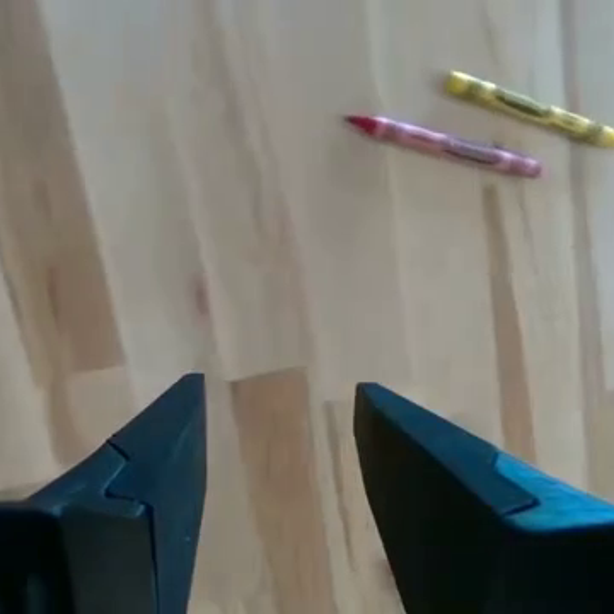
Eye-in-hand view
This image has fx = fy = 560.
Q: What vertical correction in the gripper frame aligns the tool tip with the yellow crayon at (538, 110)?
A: Up by 5.2 cm.
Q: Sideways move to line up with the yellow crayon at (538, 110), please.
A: Right by 12.6 cm.
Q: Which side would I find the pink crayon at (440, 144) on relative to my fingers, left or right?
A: Right.
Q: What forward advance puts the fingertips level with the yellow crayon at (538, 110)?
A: About 17.4 cm.
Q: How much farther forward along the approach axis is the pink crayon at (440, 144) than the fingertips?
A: About 16.8 cm.
